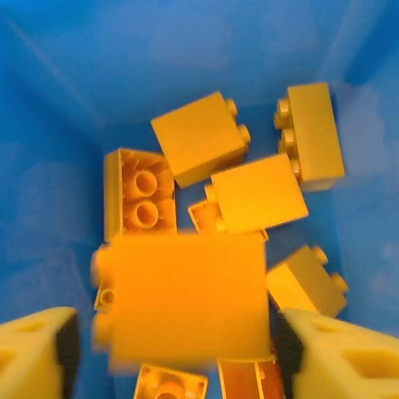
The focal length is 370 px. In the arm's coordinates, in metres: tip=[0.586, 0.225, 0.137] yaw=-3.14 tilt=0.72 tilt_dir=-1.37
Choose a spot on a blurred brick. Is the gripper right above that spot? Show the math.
Blurred brick: at (186, 294)
Where the gripper would land: (179, 323)
Gap right in the image ≈ 0.001 m
Gap up in the image ≈ 0.008 m
Image right, in the arm's axes = (cos(yaw), sin(yaw)) = (cos(-3.14), sin(-3.14)) = (-1.000, -0.002)
Image up, in the arm's axes = (-sin(yaw), cos(yaw)) = (0.002, -1.000)
Move = gap right × image right + gap up × image up = 0.001 × (-1.000, -0.002) + 0.008 × (0.002, -1.000) = (-0.001, -0.008) m
New position = tip + move = (0.586, 0.225) + (-0.001, -0.008) = (0.585, 0.217) m
Distance to move = √((-0.001)² + (-0.008)²) = 0.008 m
Lined up (within 0.02 m)? 0.008 < 0.02, so yes
